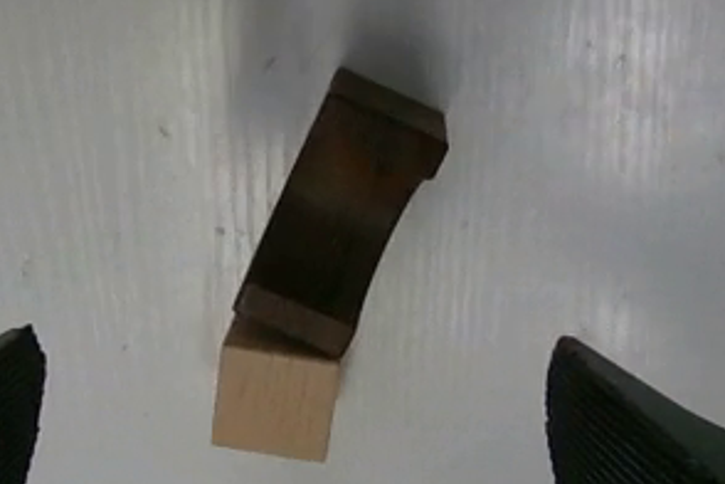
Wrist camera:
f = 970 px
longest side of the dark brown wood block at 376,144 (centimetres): 6.4
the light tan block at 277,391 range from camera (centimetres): 24.1
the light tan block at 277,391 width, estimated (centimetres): 2.9
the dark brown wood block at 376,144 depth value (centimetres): 22.6
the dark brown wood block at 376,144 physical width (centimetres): 2.8
